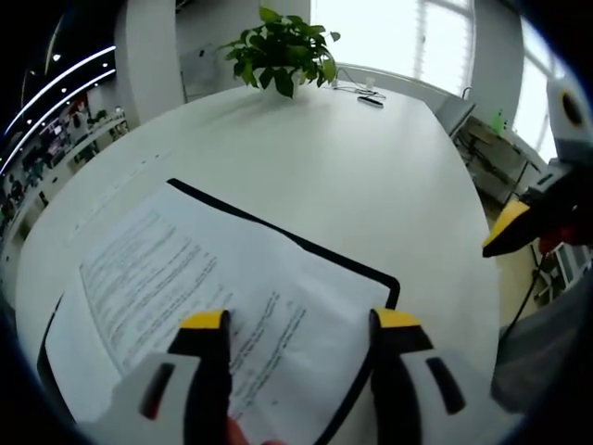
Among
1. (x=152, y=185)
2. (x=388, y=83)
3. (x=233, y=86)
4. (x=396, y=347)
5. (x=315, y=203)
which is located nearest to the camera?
(x=396, y=347)

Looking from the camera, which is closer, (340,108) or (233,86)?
(340,108)

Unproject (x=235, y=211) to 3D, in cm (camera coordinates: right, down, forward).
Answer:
(-6.6, -1.1, 19.8)

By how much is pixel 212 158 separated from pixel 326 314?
28.6 centimetres

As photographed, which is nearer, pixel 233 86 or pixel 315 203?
pixel 315 203

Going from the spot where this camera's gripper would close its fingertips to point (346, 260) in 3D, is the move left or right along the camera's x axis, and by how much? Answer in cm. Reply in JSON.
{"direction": "right", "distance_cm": 3.7}

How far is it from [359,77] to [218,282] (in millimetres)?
2275

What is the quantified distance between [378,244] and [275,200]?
0.117 meters

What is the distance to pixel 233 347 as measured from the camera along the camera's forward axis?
0.100m

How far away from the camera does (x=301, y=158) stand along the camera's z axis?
0.278 metres

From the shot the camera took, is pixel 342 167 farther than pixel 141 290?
Yes

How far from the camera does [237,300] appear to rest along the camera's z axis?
0.123 meters

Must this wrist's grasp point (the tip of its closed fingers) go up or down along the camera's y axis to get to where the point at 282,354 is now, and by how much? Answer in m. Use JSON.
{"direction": "down", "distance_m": 0.021}

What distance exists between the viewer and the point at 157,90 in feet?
5.094

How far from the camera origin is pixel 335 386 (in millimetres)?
82

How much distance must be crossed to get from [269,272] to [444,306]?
15.5 centimetres

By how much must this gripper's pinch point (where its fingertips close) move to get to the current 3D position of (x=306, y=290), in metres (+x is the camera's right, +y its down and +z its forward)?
(0.001, -0.012, 0.012)

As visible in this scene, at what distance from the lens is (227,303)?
121 mm

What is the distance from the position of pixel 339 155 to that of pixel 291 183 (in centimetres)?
10.7

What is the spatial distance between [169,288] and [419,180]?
33.8 centimetres

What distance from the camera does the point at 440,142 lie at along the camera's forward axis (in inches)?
15.82

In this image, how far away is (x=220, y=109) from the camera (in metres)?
0.542

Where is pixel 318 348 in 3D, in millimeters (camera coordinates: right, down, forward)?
(12, 76, 100)

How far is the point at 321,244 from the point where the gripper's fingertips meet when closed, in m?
0.071

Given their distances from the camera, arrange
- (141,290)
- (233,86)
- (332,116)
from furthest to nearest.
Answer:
(233,86) → (332,116) → (141,290)

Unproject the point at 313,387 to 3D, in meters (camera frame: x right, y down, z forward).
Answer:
(0.009, 0.095, 0.083)

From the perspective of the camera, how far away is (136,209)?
19.3 cm
